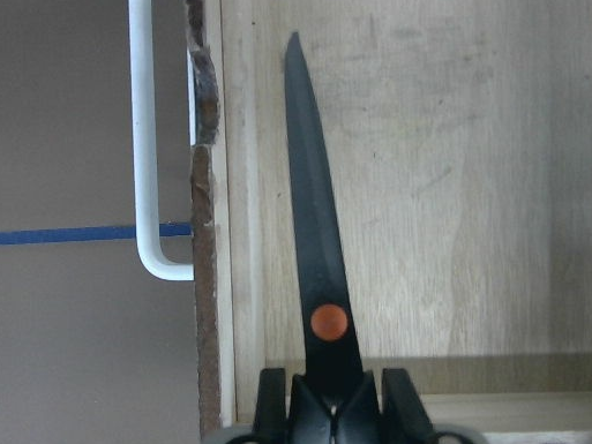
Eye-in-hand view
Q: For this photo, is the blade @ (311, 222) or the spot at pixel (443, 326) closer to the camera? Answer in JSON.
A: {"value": "blade @ (311, 222)"}
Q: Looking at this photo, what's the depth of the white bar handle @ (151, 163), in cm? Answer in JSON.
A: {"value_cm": 26.3}
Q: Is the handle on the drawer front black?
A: No, the handle is white.
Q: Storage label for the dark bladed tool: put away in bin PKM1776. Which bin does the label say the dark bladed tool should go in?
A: The label says it should go in bin PKM1776.
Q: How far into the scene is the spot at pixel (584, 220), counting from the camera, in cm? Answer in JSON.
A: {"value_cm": 28.5}
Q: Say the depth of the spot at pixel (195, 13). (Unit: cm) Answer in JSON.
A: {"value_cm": 22.5}
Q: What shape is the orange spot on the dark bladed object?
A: Round, like a disc
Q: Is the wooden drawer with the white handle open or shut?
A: Open
